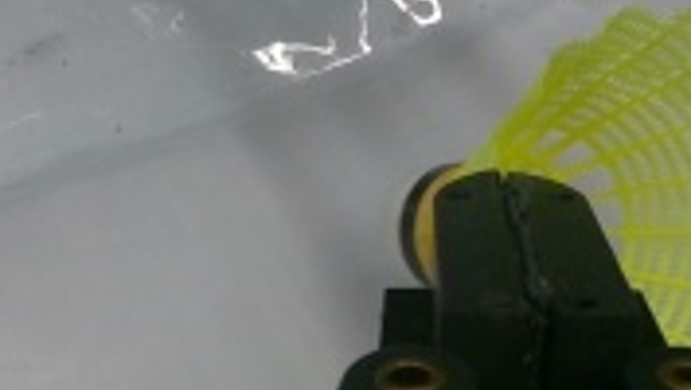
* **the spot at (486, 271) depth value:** 90 millimeters.
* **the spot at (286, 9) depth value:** 240 millimeters.
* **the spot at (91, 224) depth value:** 202 millimeters.
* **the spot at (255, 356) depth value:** 186 millimeters.
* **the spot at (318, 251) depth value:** 200 millimeters.
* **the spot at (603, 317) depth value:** 78 millimeters.
